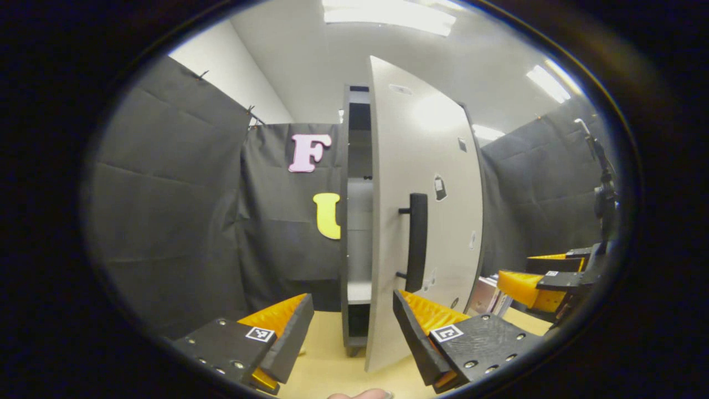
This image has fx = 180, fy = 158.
> which is nearer, the spot at pixel (329, 272) or the spot at pixel (386, 266)
[A] the spot at pixel (386, 266)
[B] the spot at pixel (329, 272)
A
> which is nearer, the spot at pixel (330, 185) or the spot at pixel (322, 279)
[A] the spot at pixel (330, 185)
[B] the spot at pixel (322, 279)
B
> which is nearer, the spot at pixel (359, 282) or the spot at pixel (494, 183)
[A] the spot at pixel (494, 183)
[B] the spot at pixel (359, 282)
B
> Depth reading at the spot at pixel (279, 216)?
[A] 48.3 cm
[B] 89.8 cm
B
> Determine the distance from the spot at pixel (359, 282) to the spot at pixel (386, 266).
[A] 20.3 cm
[B] 32.4 cm
B
> how far apart the spot at pixel (279, 216) and the spot at pixel (330, 185)
[A] 8.9 cm
[B] 35.5 cm
[C] 4.4 cm
[D] 17.8 cm
B
